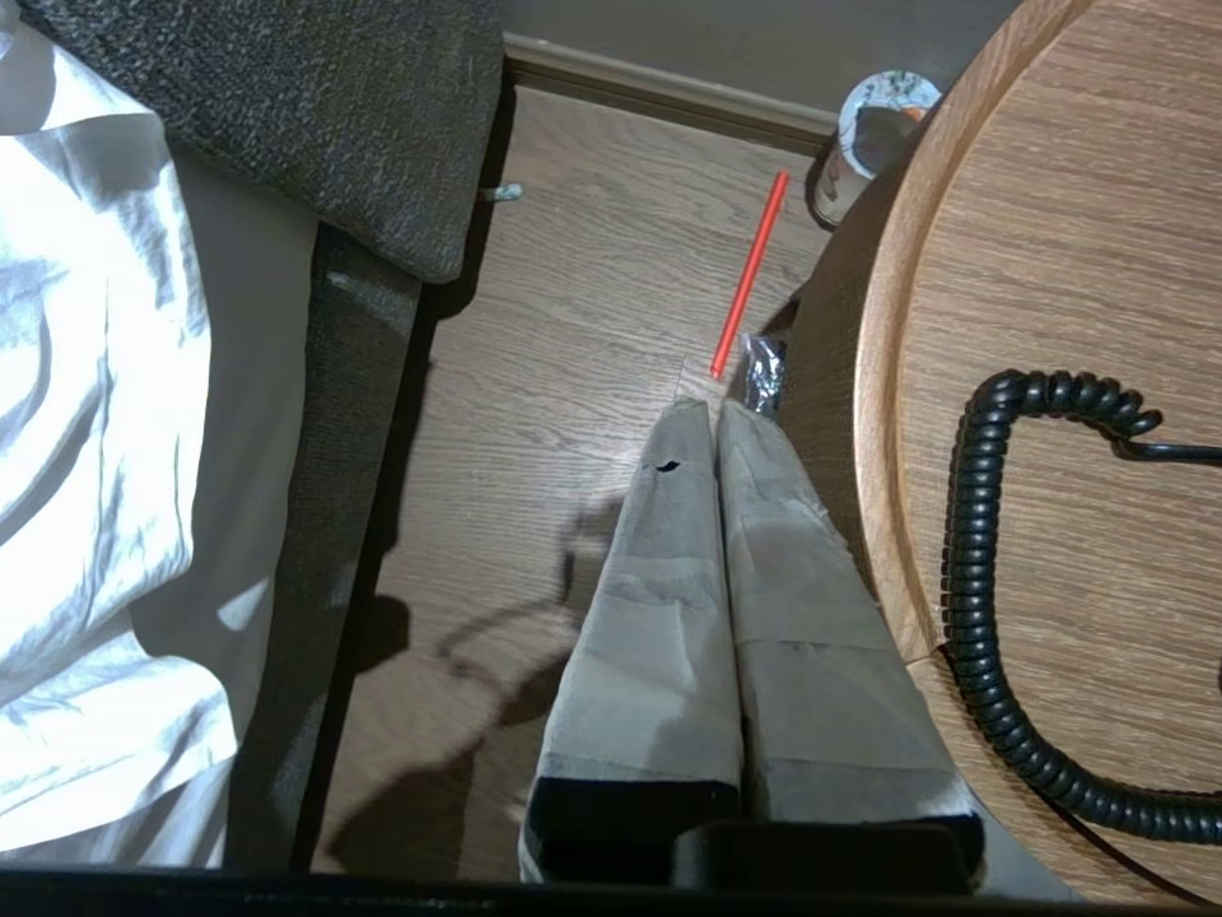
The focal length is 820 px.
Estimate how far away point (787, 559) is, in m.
0.097
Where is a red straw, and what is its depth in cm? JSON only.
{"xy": [749, 273], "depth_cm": 90.5}
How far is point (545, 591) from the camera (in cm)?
90.5
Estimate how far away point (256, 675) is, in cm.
54.2
